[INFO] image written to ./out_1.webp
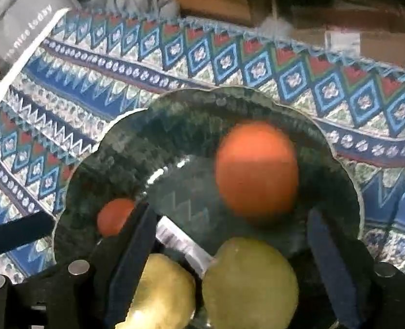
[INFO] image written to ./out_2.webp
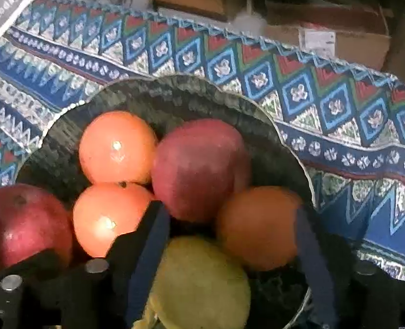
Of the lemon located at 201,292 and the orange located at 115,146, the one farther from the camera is the orange.
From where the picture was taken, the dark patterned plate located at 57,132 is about 24 centimeters away.
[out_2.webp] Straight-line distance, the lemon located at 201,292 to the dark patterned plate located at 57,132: 18 centimeters.
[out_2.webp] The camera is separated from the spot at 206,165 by 18 centimeters.
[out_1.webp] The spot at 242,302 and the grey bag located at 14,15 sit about 54 centimeters from each other.
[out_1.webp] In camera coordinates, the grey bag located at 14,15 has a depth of 40 centimeters.
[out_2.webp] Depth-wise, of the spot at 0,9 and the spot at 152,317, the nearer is the spot at 152,317.
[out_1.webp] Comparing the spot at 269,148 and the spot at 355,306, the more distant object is the spot at 269,148.
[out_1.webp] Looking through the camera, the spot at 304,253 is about 21 centimeters away.
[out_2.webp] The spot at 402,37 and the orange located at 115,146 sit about 52 centimeters from each other.
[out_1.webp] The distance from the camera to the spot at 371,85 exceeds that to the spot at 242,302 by 7 centimeters.
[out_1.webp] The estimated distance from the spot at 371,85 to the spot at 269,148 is 13 centimeters.
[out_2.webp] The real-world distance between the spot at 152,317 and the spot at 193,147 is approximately 12 centimeters.
